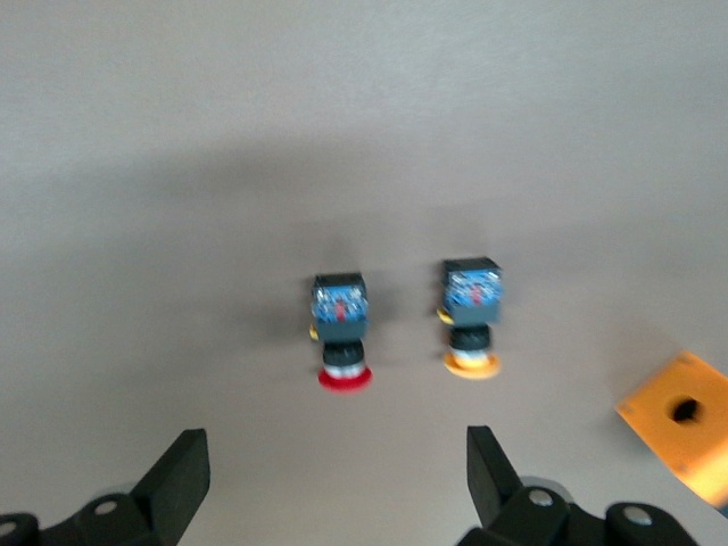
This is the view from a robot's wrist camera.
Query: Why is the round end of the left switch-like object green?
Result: It is red, not green.
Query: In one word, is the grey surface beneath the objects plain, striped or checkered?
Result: Plain
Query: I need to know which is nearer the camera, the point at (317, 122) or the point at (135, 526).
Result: the point at (135, 526)
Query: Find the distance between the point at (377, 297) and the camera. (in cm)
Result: 31.0 cm
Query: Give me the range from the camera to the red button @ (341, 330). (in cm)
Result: 28.7 cm
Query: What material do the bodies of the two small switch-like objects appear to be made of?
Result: They appear to be made mainly of plastic.
